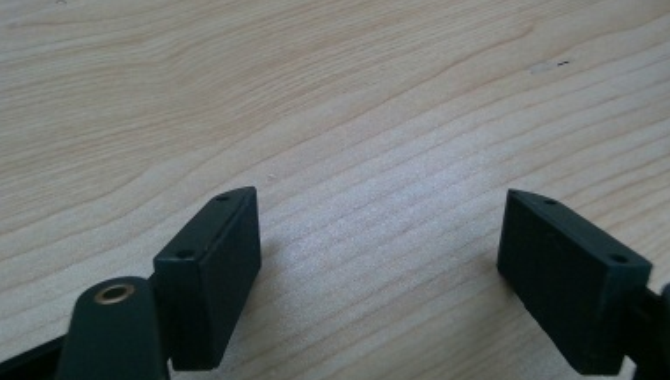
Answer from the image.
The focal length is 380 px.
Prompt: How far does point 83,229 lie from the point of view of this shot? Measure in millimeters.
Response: 113

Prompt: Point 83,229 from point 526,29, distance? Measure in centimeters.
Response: 17.6

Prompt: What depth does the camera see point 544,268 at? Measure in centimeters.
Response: 7.5

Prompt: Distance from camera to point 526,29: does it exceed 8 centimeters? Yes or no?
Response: Yes.

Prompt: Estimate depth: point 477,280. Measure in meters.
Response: 0.103

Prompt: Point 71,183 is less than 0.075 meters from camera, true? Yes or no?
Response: No.

